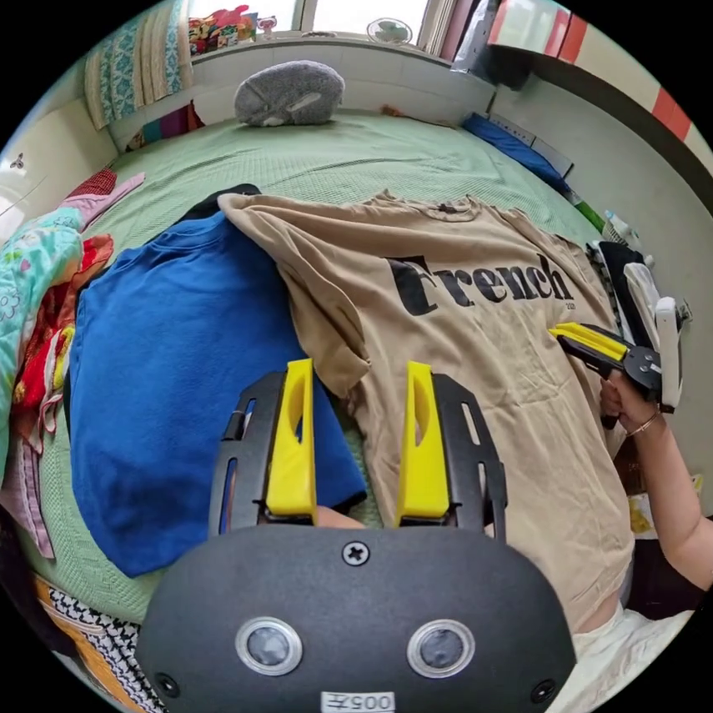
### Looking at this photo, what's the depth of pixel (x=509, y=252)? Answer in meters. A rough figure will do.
0.37 m

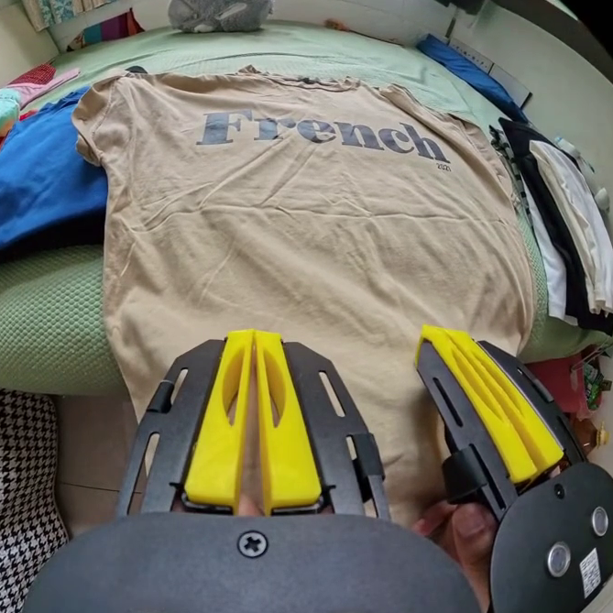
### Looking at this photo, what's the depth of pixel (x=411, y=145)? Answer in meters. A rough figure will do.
0.40 m

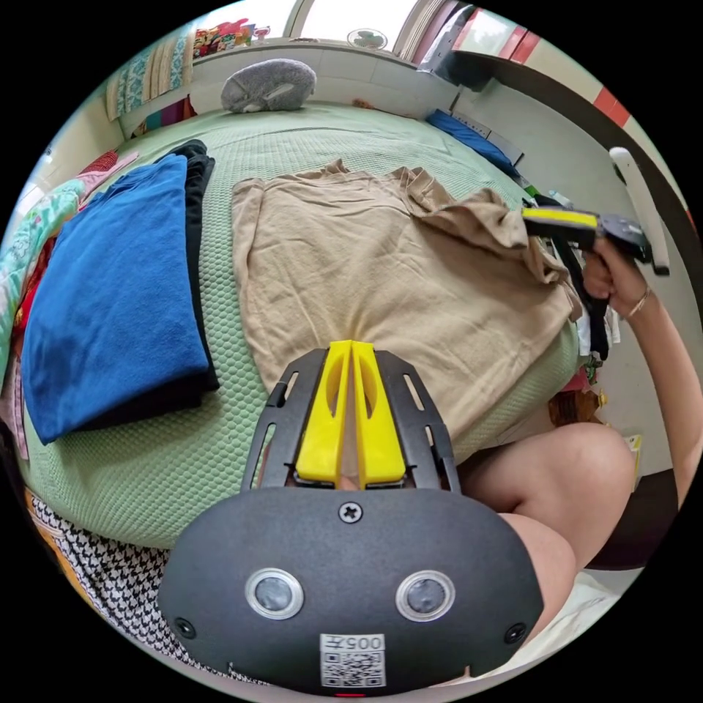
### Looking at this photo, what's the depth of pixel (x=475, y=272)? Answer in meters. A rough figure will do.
0.25 m

